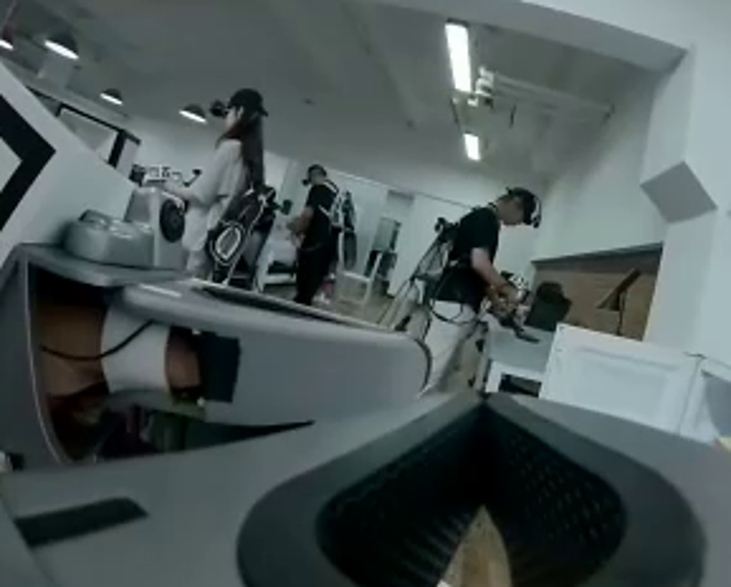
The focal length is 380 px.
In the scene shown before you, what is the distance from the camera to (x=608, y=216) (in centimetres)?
230.4

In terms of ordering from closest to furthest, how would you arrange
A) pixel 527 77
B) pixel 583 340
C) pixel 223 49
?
1. pixel 583 340
2. pixel 527 77
3. pixel 223 49

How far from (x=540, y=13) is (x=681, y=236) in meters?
1.089

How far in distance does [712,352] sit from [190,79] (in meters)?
6.406

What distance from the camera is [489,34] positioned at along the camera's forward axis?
2792 millimetres

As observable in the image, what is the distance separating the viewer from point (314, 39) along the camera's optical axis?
13.158 ft

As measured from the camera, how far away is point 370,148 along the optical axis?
4742mm

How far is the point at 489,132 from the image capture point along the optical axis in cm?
418.4

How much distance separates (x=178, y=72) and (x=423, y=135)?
3723mm

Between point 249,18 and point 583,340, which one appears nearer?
point 583,340

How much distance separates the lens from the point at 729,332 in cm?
87.8

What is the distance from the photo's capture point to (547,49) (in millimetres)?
2687

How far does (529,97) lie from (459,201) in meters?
1.610

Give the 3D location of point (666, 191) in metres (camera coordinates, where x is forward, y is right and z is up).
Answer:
(1.114, 1.136, 0.362)

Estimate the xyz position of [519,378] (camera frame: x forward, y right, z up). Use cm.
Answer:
(159.6, 65.2, -39.4)

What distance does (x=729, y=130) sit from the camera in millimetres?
820

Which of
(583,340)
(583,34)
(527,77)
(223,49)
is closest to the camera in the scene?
(583,340)

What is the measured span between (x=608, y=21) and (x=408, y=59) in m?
3.338

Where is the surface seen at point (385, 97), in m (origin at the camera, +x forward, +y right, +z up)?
(4.601, 0.153, 2.517)

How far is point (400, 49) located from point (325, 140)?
5.312ft

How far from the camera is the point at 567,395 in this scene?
0.812m

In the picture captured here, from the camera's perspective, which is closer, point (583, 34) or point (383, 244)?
point (583, 34)
